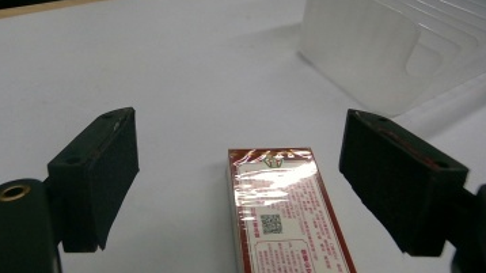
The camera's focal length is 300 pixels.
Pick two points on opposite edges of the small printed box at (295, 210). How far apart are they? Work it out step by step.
Physical span ≈ 5.8 cm
Endpoints: (232, 213), (331, 209)
Apparent span = √((331 - 232)² + (213 - 209)²) = 99 px
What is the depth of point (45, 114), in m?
0.249
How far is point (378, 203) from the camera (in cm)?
8.5
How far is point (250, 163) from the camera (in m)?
0.194
